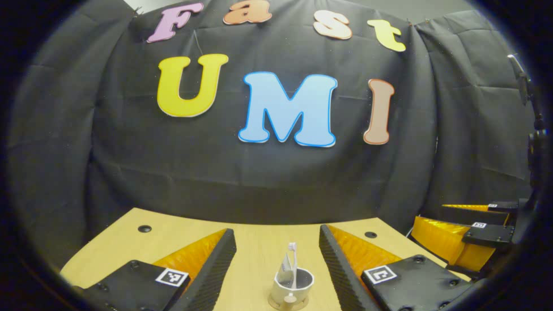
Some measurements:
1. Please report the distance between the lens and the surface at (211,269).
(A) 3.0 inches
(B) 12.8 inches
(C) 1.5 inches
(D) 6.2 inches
A
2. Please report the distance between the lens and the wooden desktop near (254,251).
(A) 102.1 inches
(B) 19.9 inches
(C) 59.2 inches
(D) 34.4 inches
B
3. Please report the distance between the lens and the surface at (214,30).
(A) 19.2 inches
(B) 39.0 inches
A
